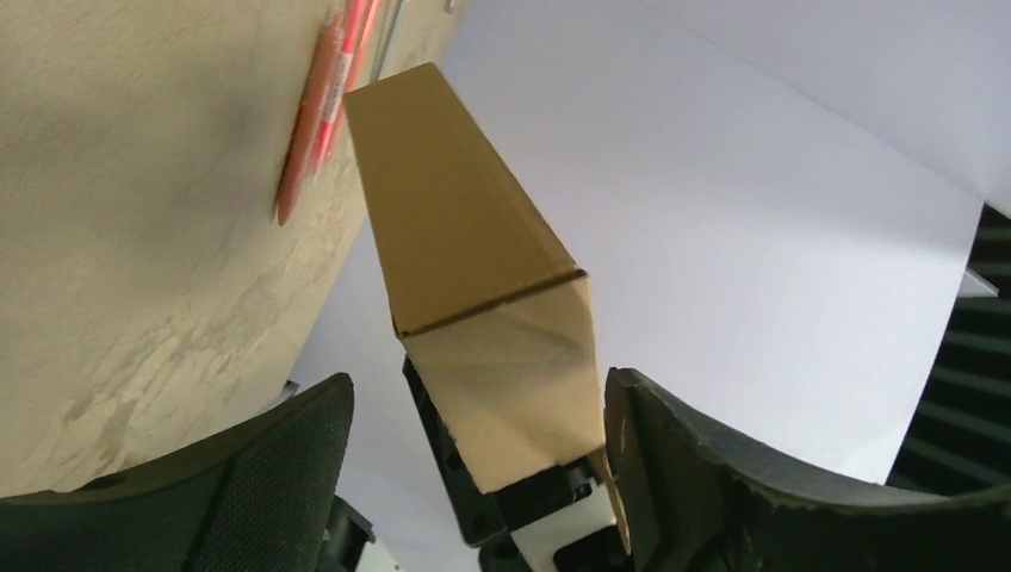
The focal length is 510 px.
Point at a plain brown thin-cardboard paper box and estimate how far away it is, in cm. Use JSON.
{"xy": [485, 279], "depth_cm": 13.4}
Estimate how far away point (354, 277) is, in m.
0.71
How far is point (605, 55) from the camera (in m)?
0.77
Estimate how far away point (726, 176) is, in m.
0.79
